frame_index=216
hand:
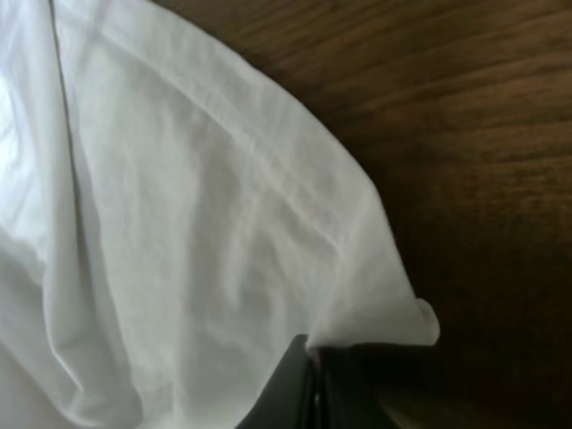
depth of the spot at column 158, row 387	15.3 centimeters.
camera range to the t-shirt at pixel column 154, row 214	15.3 centimeters.
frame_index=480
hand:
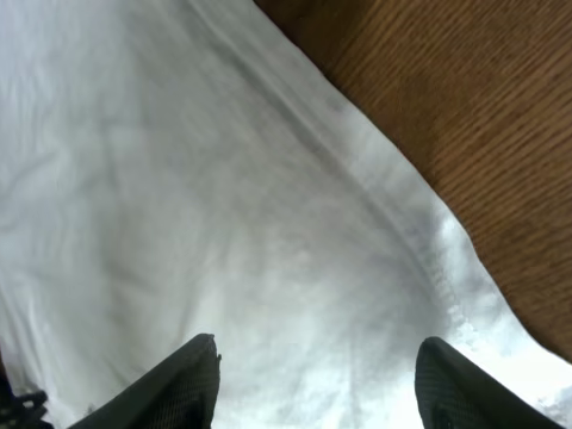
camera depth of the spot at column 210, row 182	19.8 centimeters.
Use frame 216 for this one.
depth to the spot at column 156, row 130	15.1 centimeters.
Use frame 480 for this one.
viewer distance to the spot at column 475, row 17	10.5 centimeters.
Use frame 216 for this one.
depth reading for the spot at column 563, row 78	6.5 centimeters.
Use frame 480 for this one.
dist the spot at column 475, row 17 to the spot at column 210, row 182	13.6 centimeters.
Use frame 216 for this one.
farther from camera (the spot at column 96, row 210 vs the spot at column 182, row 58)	The spot at column 96, row 210.
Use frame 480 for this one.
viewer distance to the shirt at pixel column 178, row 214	22.3 centimeters.
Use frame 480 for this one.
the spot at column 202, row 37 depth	17.2 centimeters.
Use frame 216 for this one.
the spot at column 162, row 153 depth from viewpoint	14.8 centimeters.
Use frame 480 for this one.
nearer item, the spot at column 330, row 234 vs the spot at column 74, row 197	The spot at column 330, row 234.
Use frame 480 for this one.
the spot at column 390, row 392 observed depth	16.4 centimeters.
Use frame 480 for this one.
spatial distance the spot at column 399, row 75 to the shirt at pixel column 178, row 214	14.6 centimeters.
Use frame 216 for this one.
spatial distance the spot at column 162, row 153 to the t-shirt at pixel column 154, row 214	2.4 centimeters.
